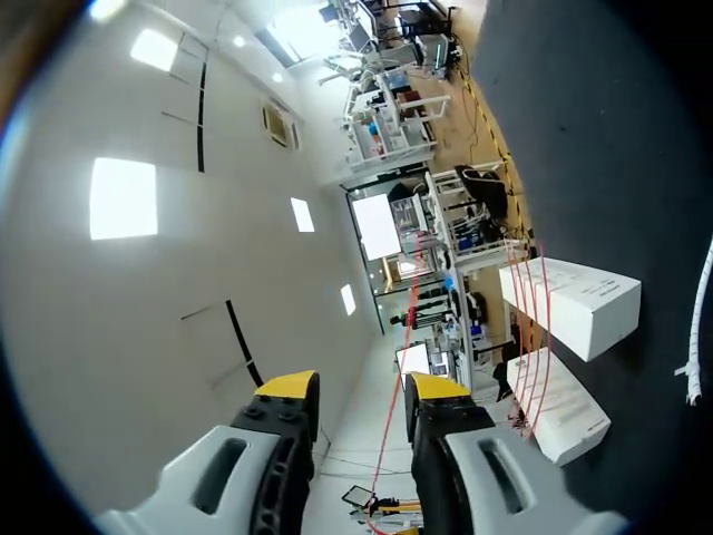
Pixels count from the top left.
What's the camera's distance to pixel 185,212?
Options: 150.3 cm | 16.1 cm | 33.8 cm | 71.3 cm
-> 150.3 cm
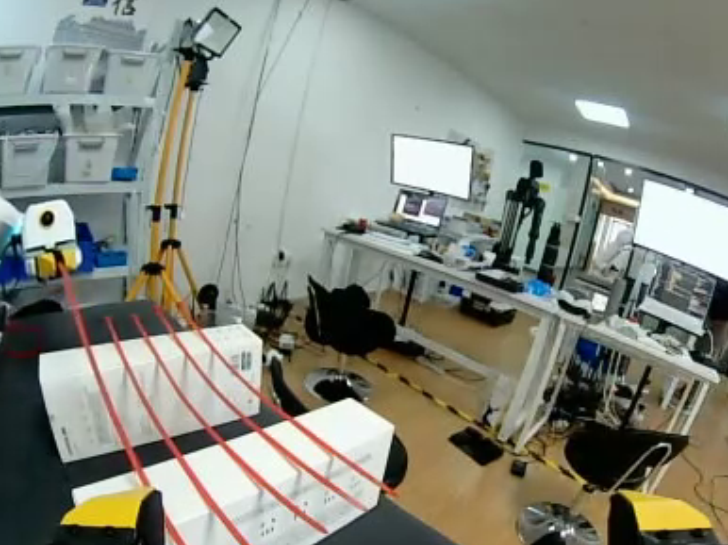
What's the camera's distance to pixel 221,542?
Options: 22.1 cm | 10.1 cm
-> 22.1 cm
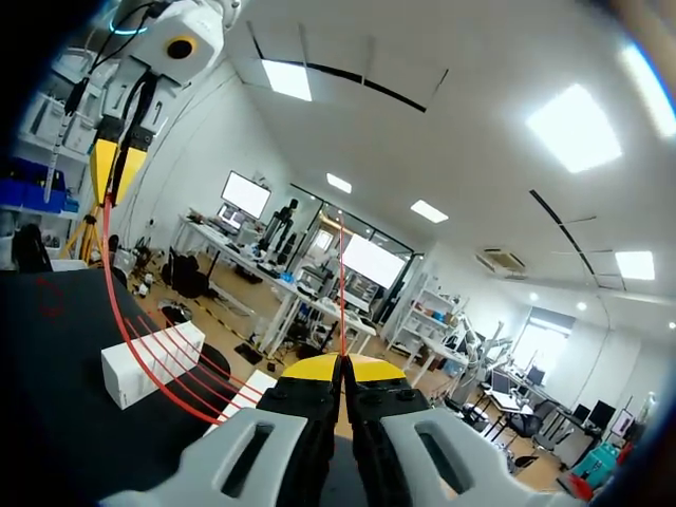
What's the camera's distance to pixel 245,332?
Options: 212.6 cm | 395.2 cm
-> 212.6 cm
